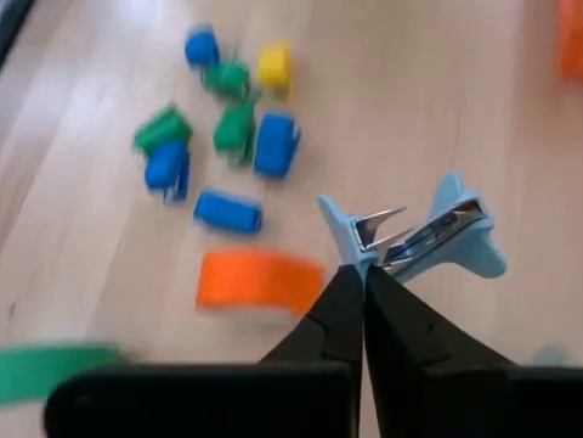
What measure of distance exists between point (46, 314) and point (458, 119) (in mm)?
288

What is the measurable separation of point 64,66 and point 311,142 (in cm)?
24.0

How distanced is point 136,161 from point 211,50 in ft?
0.311

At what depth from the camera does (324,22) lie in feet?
0.930

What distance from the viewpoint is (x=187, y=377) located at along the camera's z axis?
3.4cm

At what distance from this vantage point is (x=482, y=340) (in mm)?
186

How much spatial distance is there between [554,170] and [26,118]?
39.0 centimetres

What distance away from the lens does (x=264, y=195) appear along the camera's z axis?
0.250 m

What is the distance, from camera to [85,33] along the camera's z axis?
0.358 meters

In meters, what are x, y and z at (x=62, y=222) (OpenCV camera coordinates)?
(-0.160, 0.002, 0.291)

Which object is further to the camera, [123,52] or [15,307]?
[123,52]

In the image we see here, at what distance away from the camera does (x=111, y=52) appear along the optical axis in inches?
13.35

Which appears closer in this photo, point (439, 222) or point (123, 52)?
point (439, 222)

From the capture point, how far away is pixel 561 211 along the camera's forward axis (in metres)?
0.194

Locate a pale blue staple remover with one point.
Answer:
[418,234]

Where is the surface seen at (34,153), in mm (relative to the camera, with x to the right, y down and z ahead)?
(-198, -51, 323)

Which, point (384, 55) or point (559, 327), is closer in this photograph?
point (559, 327)

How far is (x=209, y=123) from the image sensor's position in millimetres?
283
